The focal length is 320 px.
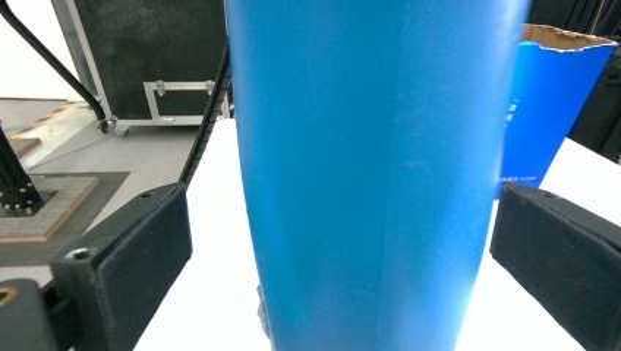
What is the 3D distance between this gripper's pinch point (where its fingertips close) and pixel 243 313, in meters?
0.157

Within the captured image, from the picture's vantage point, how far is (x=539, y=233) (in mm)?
78

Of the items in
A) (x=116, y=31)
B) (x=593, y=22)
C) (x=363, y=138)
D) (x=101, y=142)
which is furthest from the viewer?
(x=101, y=142)

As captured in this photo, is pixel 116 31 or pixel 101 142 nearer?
pixel 116 31

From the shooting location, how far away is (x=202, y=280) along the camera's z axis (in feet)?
0.823

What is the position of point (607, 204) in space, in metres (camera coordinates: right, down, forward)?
(0.324, 0.032, 0.345)

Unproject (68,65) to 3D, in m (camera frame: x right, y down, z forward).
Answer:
(-1.741, -0.792, 2.272)

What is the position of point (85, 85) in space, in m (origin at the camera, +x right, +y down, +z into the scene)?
(-1.525, -0.609, 2.147)

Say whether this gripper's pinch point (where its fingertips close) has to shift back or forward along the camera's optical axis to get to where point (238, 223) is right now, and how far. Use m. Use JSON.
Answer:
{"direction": "forward", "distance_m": 0.196}

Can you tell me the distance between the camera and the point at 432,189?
0.066m

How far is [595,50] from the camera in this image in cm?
26.3

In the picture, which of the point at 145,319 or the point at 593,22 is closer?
the point at 145,319

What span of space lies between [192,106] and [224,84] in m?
1.762

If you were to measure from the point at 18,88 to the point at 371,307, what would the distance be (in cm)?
353.3

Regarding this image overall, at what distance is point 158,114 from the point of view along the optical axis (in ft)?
6.382

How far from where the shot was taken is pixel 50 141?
1.977 metres

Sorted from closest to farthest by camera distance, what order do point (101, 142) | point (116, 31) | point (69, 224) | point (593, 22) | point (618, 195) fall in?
point (618, 195) < point (593, 22) < point (69, 224) < point (116, 31) < point (101, 142)

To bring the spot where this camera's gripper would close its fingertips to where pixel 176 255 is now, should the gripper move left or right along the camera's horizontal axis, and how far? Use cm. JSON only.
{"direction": "left", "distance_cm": 4.5}

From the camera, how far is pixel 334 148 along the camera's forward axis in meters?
0.062

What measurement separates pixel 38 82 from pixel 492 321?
3.393 m

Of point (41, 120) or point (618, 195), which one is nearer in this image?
point (618, 195)

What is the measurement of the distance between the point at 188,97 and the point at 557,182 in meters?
1.875

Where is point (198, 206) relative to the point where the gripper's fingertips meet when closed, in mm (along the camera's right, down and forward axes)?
(-124, 27, 218)

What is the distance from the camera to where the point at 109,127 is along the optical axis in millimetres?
2025

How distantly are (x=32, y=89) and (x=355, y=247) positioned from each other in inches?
136.19

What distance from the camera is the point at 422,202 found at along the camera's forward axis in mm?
66

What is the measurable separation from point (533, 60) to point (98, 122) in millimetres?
2396
